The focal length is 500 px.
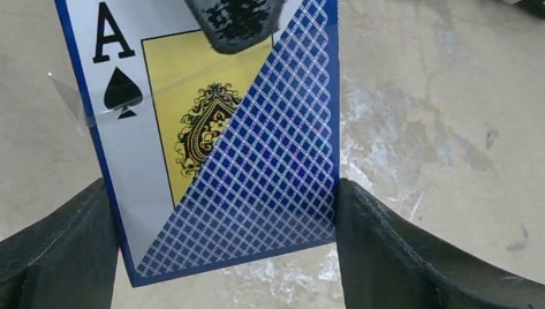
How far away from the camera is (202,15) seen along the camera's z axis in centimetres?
9.5

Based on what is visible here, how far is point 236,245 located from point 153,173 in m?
0.034

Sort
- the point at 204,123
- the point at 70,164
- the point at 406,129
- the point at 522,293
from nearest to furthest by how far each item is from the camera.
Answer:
the point at 522,293 < the point at 204,123 < the point at 70,164 < the point at 406,129

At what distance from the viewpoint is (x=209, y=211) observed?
0.138 metres

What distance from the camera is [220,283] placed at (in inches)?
11.69

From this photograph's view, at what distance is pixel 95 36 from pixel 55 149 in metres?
0.196

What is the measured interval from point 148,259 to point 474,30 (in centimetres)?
28.9

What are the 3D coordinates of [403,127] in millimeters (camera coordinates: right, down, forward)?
(84, -18, 328)

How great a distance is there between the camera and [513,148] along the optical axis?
0.345 metres

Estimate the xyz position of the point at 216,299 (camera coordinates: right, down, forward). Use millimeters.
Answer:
(-34, 84, 296)

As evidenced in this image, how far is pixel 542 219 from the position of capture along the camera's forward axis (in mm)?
346

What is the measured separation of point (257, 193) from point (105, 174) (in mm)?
41

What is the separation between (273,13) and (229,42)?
0.010 m

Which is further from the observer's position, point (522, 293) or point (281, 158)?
point (281, 158)

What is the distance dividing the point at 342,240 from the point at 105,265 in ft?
0.207

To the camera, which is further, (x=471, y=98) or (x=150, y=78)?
(x=471, y=98)

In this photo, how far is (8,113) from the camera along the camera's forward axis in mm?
276

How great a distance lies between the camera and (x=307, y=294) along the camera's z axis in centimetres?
30.8

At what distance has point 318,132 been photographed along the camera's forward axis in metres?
0.135

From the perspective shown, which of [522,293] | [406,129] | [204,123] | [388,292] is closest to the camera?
[522,293]

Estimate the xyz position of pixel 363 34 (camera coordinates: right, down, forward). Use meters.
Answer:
(0.058, -0.078, 0.326)

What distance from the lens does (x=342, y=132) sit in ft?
1.047

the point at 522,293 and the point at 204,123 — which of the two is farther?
the point at 204,123
